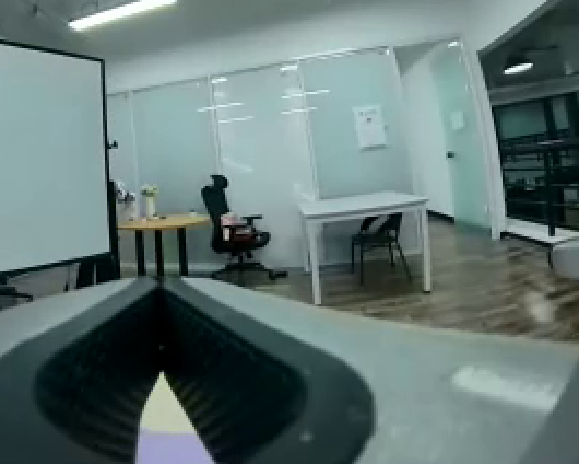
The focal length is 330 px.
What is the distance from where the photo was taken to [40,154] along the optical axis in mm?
950

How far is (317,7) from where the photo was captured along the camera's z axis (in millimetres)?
3512

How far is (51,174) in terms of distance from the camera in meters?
1.00

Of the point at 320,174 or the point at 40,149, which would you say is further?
the point at 320,174

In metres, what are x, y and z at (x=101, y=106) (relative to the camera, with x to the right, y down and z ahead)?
(-0.774, -0.507, 1.165)

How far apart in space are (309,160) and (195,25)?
221.0cm

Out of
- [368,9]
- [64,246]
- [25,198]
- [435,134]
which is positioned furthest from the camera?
[435,134]

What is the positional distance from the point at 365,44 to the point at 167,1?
2.37 metres

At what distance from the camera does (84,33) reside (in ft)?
11.23

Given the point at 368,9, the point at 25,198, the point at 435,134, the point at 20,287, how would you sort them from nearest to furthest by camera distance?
the point at 25,198 → the point at 20,287 → the point at 368,9 → the point at 435,134

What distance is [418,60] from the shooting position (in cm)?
425.0

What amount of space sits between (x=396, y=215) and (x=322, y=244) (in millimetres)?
917

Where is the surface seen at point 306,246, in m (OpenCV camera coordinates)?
(0.189, 0.154, 3.881)

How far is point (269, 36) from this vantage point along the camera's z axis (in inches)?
139.81

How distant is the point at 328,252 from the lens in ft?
12.79

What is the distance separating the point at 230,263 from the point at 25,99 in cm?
304.9

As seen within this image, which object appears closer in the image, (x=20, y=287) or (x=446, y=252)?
(x=20, y=287)

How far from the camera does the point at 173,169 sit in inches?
148.17

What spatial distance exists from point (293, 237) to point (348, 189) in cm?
79.3

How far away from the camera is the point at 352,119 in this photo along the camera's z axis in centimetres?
373.5

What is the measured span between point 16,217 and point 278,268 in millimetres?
3181

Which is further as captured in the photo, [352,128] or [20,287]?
[352,128]

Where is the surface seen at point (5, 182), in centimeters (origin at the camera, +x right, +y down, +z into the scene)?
(-94.3, -10.5, 84.7)
